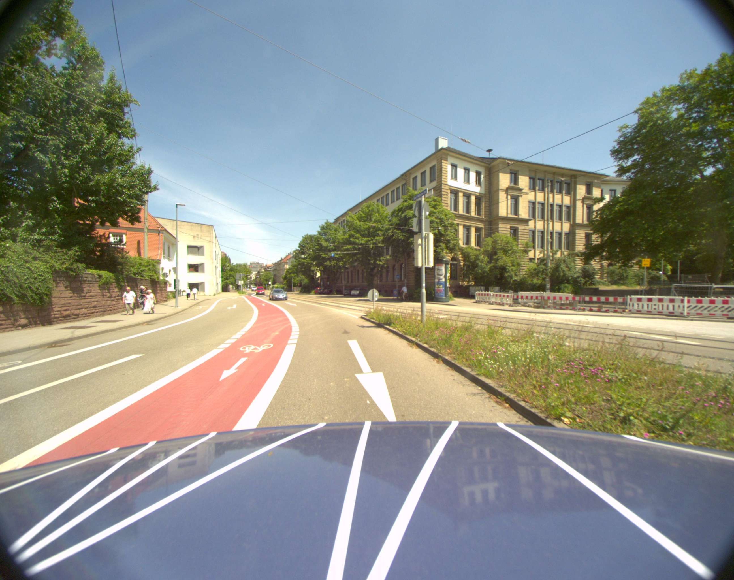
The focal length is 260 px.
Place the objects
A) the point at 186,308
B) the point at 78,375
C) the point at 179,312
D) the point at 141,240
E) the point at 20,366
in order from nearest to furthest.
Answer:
the point at 78,375, the point at 20,366, the point at 179,312, the point at 186,308, the point at 141,240

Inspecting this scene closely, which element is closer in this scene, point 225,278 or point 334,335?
point 334,335

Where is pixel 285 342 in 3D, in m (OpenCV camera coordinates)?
(-2.64, 1.57, 8.13)

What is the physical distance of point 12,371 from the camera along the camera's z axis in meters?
5.82

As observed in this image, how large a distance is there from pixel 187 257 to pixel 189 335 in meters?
47.4

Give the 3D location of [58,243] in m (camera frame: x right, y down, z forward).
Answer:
(-16.35, -2.61, 13.61)

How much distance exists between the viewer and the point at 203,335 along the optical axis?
9.81 metres

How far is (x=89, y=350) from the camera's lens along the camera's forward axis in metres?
7.72

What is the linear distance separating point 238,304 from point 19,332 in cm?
1671

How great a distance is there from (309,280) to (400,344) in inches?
2891

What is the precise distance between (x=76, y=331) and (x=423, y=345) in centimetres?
1390

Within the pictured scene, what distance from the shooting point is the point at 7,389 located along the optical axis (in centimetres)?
472

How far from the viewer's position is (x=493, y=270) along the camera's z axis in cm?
2933

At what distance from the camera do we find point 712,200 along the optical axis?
72.8ft

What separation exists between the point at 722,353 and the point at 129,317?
24.6 meters

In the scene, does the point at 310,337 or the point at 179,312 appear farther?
the point at 179,312

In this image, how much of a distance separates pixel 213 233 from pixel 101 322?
43796 millimetres

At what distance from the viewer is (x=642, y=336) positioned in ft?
28.3

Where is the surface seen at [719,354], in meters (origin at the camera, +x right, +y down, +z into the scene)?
(8.60, 1.50, 6.32)

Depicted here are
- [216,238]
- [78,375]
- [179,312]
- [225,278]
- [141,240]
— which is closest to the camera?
[78,375]

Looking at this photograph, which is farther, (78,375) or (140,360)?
(140,360)

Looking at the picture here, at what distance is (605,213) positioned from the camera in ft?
78.9

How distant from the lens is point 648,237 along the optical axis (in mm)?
22314
